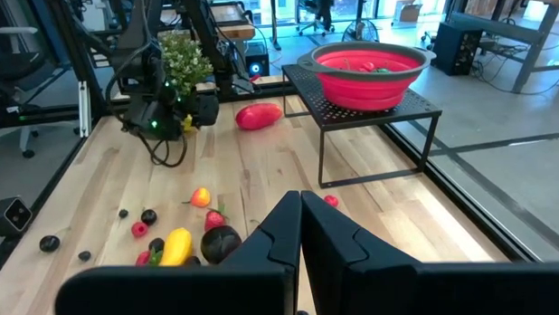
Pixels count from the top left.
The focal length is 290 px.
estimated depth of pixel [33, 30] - 269cm
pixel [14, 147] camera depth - 75cm
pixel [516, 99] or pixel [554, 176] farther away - pixel [516, 99]
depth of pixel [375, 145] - 67cm
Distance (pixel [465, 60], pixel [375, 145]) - 297cm
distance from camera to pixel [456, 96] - 274cm
